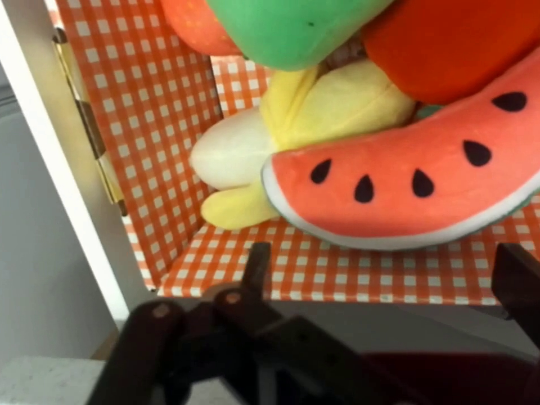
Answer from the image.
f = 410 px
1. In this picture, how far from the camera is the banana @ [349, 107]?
19.3 cm
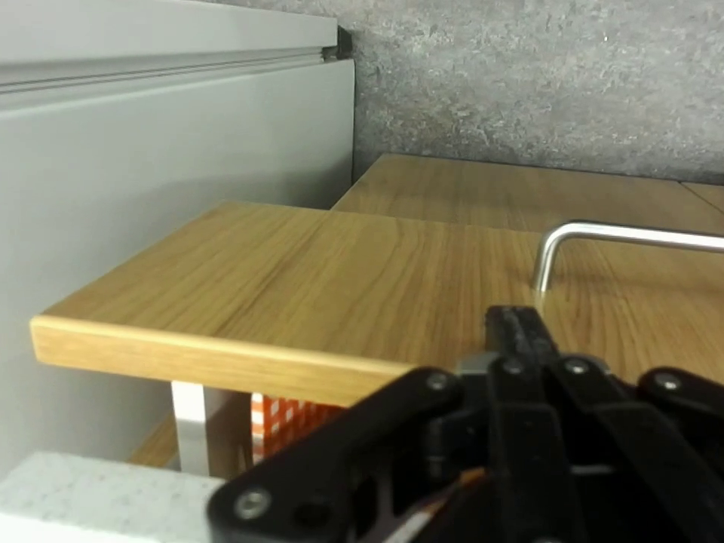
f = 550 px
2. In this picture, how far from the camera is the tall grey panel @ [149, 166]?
38.2 cm
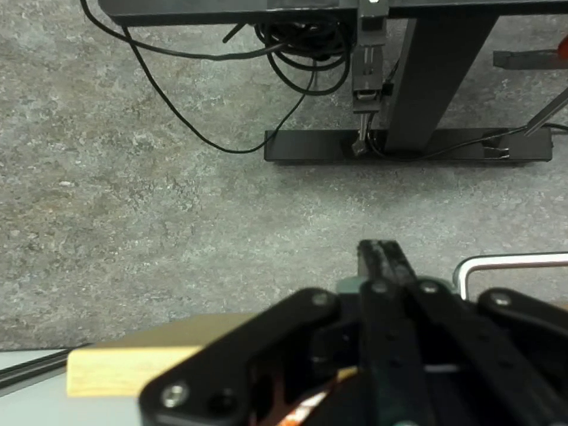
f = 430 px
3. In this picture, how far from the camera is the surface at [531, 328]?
10.8 cm
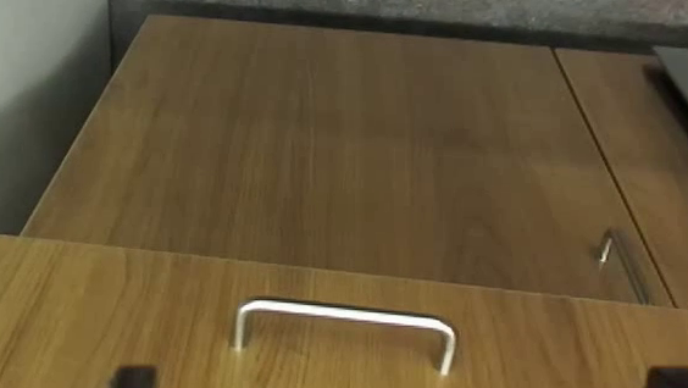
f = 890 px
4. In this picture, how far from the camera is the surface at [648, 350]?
46.2 cm
